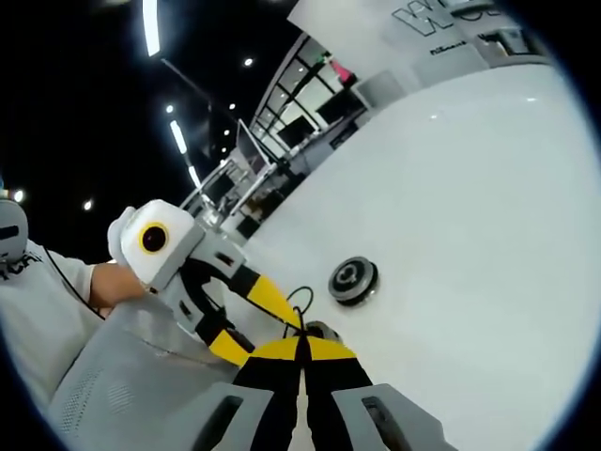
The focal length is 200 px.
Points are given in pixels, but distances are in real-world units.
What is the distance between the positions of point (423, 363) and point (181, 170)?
16.962ft

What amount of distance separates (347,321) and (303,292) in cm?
7.8

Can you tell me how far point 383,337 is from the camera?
114 millimetres

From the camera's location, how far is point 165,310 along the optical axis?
0.27 m

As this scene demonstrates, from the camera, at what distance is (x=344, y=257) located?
0.21 m

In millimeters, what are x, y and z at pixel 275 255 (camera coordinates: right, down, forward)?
(-50, 28, 360)

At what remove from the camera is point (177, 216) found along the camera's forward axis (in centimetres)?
14.4

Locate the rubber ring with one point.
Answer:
[293,299]

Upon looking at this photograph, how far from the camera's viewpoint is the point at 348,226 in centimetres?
25.2

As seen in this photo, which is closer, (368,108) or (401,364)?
(401,364)

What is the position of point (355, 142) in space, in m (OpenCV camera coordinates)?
(0.184, -0.342, 0.621)

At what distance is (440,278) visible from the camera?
112 millimetres

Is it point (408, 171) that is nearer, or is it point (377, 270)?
point (377, 270)

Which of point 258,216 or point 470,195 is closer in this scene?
point 470,195

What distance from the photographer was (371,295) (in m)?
0.15

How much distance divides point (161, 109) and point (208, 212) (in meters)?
3.47

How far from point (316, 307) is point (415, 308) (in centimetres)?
9.7

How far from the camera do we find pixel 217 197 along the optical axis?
350.2cm
